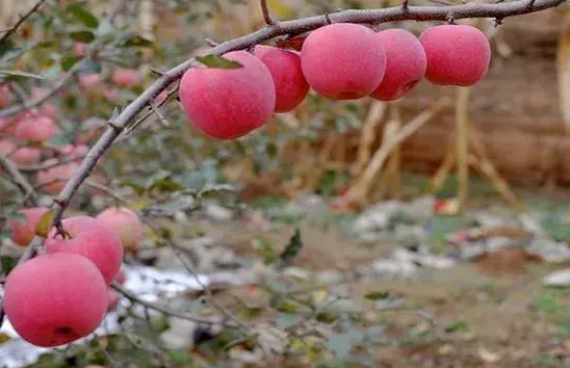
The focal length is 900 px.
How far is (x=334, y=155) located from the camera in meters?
4.72

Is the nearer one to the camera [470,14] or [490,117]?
[470,14]

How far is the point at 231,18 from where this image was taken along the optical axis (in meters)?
3.89

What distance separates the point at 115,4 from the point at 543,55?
326 cm

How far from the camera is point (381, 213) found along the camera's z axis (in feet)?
11.6

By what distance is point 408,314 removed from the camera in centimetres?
202

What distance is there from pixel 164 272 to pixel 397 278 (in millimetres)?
749

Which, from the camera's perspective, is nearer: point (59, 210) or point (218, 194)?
point (59, 210)

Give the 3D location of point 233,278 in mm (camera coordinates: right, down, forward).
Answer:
(-131, 240, 2286)

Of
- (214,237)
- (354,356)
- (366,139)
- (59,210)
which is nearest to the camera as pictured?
(59,210)

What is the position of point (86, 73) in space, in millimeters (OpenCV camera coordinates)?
(-267, -149, 1204)

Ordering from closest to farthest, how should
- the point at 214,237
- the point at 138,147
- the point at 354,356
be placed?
the point at 354,356, the point at 138,147, the point at 214,237

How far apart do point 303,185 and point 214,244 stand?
1617 millimetres

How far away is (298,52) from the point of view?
0.64 meters

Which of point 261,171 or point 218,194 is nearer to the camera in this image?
point 218,194

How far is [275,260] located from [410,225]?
85.1 inches

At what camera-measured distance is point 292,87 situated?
0.62 m

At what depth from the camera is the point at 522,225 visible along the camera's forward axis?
3255 mm

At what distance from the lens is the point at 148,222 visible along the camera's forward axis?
3.51ft

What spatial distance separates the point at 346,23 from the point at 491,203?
365cm

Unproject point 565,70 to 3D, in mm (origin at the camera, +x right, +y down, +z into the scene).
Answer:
(1157, -470, 3704)

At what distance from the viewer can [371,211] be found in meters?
3.72

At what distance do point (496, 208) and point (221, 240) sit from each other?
1478 mm
